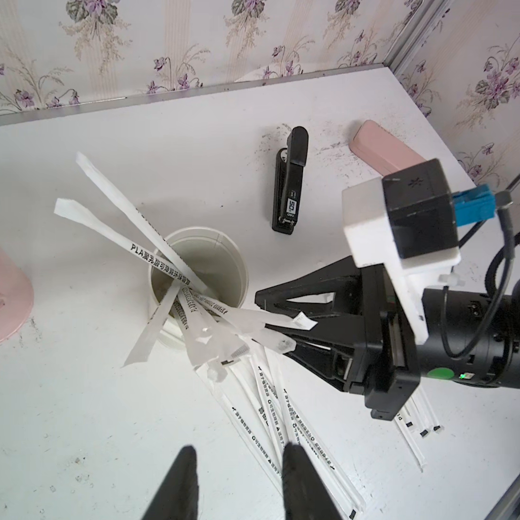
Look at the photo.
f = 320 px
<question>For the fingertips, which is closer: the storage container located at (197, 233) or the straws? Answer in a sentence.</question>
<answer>The closer one is the straws.</answer>
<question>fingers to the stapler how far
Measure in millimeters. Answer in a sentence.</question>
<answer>The gap is 402mm.</answer>
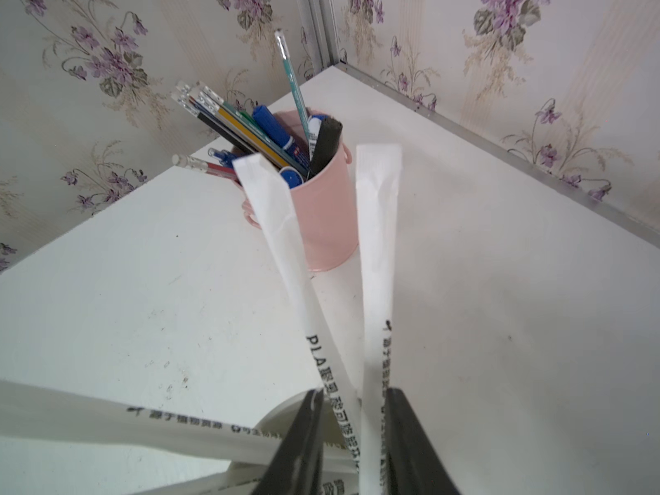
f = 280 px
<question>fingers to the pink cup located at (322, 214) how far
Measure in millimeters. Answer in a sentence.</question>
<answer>The gap is 152mm.</answer>
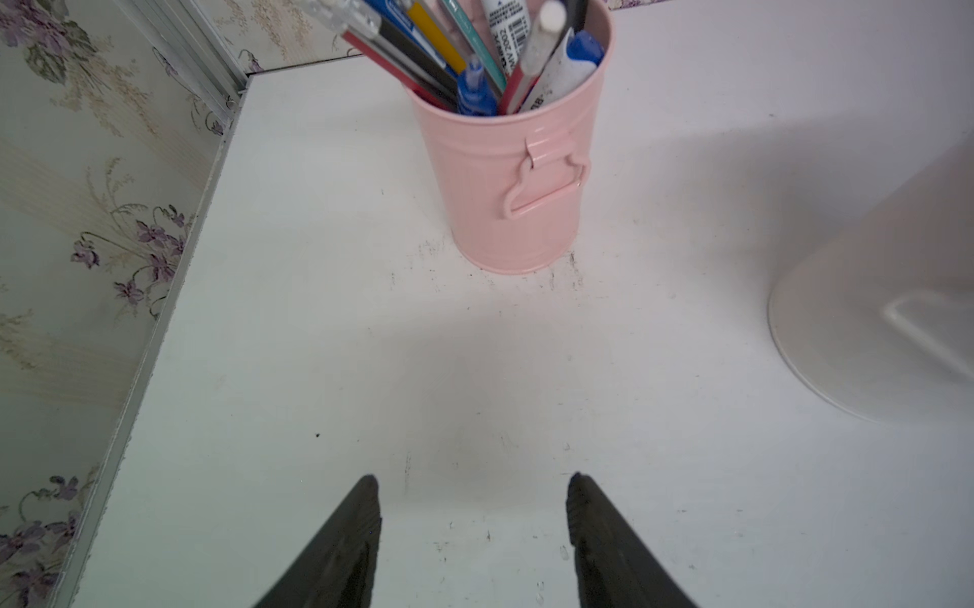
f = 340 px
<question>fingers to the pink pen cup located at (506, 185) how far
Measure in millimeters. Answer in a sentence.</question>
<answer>The gap is 115mm.</answer>
